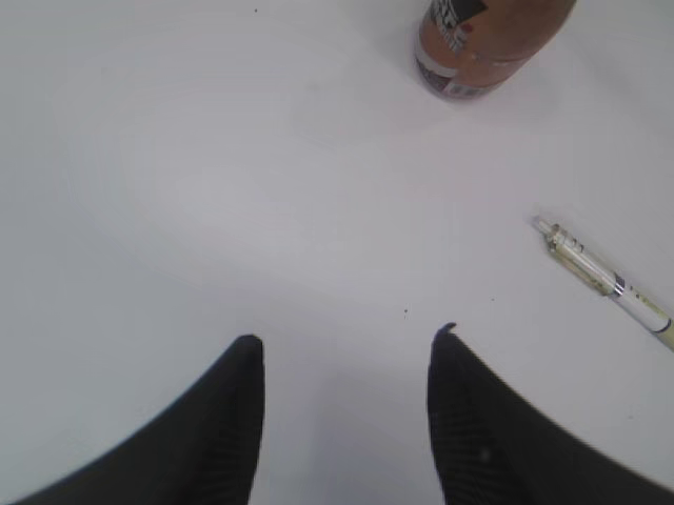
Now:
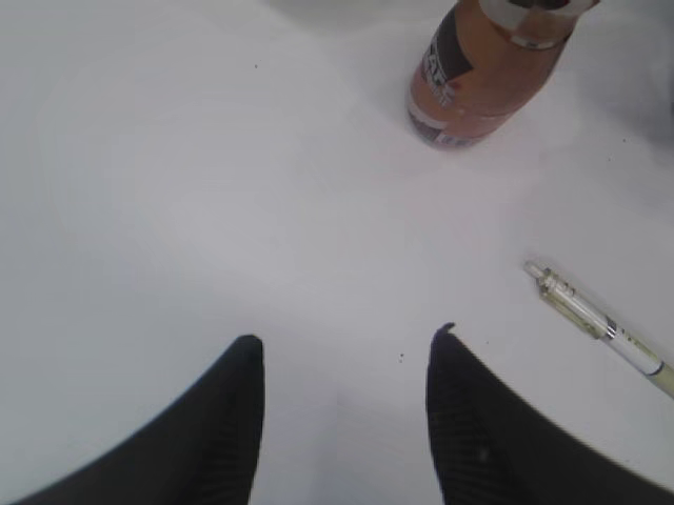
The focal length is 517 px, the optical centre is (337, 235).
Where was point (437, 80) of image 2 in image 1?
[448, 23]
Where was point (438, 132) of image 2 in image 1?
[447, 80]
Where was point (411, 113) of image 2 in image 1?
[419, 60]
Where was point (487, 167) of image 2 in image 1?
[497, 120]
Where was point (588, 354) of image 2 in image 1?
[594, 311]
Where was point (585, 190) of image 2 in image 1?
[597, 144]
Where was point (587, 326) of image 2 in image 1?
[594, 283]
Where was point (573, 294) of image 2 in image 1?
[581, 250]
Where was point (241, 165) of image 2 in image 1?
[242, 116]
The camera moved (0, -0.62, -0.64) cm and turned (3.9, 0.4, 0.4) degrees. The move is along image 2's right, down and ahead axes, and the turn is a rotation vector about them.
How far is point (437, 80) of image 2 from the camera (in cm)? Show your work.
In image 1: (448, 23)
Lens distortion: small
Corrected for the turn = (448, 23) rotated by (-3.9, -0.4, -0.4) degrees = (440, 63)
Parallax in y = 63 − 80 = -17 px
Pixels from centre = 63 − 235 = -172 px
Depth = (focal length × move down − pixels from centre × move ahead) ÷ parallax = (517 × (-0.62) − (-172) × (-0.64)) ÷ (-17) = (-320.54 − 110.08) ÷ (-17) = -430.62 ÷ (-17) = 25.3 cm
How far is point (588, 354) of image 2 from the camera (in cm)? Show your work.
In image 1: (594, 311)
Lens distortion: small
Corrected for the turn = (594, 311) rotated by (-3.9, -0.4, -0.4) degrees = (593, 345)
Parallax in y = 345 − 354 = -9 px, too small to triangulate
Depth by eye ≈ 30.4 cm
